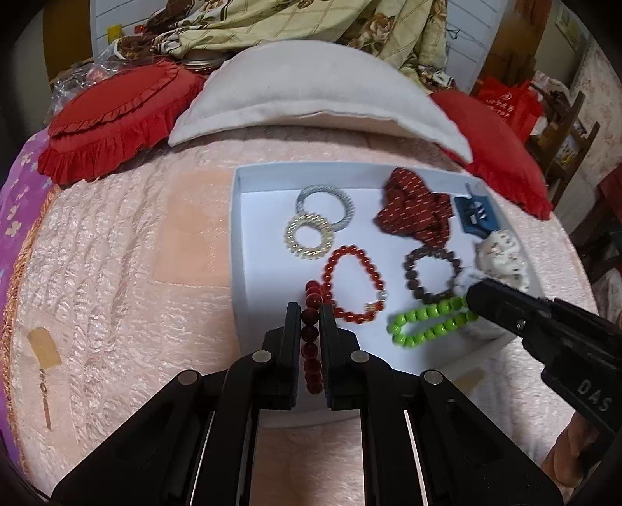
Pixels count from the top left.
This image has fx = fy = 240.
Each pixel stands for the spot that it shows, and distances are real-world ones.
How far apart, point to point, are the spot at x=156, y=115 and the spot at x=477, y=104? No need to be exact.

~63 cm.

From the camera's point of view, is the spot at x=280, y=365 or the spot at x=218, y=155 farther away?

The spot at x=218, y=155.

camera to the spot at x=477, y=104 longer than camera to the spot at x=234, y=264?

Yes.

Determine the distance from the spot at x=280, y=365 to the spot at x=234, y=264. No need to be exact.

~10 cm.

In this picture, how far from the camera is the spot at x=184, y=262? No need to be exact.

~18 cm.

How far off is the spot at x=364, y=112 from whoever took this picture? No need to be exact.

~24 cm.

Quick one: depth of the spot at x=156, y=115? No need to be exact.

~22 cm.

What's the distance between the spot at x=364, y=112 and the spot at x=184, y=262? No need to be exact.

~25 cm.

